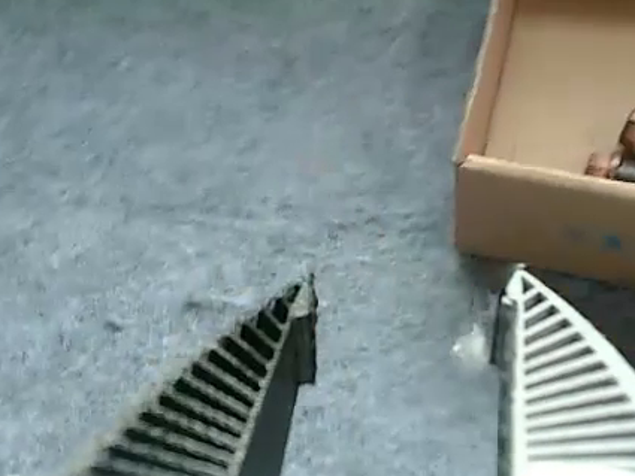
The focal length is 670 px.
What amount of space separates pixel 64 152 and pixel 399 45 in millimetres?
153

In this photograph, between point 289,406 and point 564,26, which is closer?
point 289,406

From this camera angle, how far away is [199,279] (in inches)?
9.69

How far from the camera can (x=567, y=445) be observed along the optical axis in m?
0.085

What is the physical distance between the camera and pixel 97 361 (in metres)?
0.236

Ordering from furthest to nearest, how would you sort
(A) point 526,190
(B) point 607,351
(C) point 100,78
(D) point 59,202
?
(C) point 100,78 → (D) point 59,202 → (A) point 526,190 → (B) point 607,351

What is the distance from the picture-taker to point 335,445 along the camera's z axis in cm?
20.6

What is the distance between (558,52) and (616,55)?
0.023 meters

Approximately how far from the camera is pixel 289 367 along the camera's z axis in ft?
0.380

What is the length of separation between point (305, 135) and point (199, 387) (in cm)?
18.7

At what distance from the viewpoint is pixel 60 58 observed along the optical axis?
1.078ft

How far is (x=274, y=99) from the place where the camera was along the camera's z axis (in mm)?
290

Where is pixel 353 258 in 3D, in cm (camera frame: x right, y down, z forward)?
(1.3, 0.7, 23.9)

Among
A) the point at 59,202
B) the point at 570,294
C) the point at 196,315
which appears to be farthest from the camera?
the point at 59,202

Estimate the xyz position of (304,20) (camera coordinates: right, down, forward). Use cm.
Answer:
(-0.7, -10.4, 31.5)

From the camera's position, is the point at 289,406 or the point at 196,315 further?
the point at 196,315

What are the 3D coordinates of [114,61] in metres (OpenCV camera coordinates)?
(-0.096, -0.084, 0.321)

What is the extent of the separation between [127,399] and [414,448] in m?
0.094

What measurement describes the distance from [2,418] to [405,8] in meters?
0.233

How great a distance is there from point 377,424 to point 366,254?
0.060m

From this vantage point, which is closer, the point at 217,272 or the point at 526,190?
the point at 526,190

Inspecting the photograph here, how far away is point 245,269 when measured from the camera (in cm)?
24.5

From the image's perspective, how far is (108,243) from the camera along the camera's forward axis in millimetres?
263
